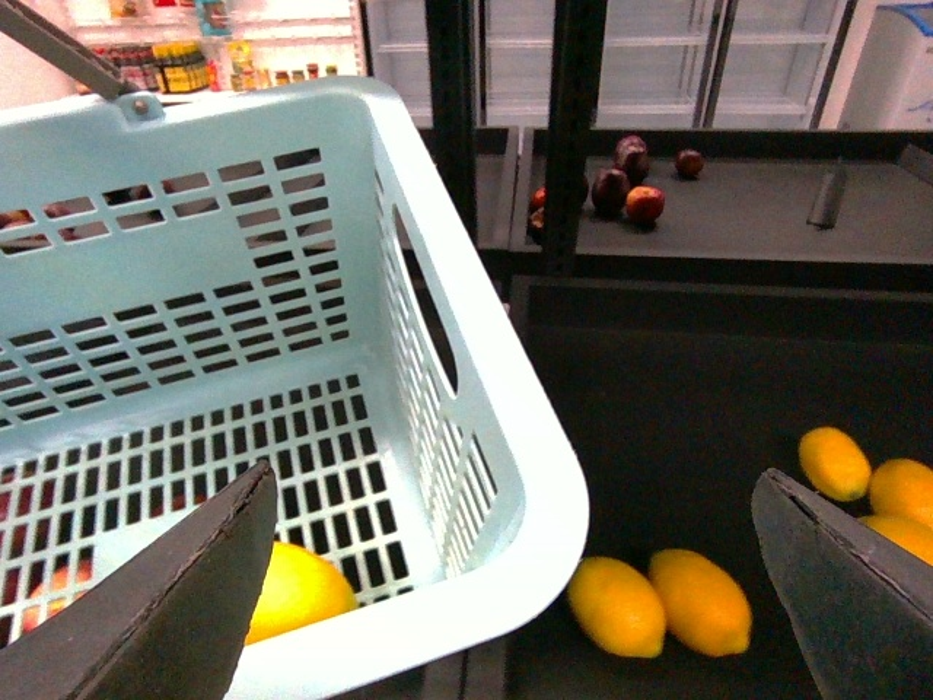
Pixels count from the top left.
[request] How far is the lemon at <617, 608> from the fingertips, broken down into sideways, up-down and forward-back?
[reply] Right 10.3 cm / down 30.7 cm / forward 20.2 cm
[request] how far to the basket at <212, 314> from the fingertips
[reply] 32.2 cm
